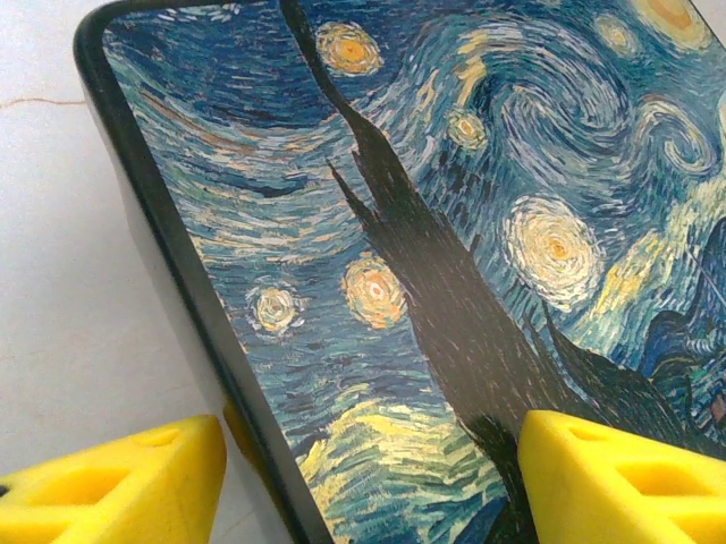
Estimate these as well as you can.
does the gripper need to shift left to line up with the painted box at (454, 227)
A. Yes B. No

B. No

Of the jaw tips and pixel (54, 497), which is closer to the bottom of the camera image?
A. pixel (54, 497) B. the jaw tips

A. pixel (54, 497)

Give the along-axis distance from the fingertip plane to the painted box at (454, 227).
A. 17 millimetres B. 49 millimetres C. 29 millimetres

C. 29 millimetres

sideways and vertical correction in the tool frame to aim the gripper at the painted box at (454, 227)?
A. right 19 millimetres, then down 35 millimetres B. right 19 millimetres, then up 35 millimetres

B. right 19 millimetres, then up 35 millimetres

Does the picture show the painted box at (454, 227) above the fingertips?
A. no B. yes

B. yes

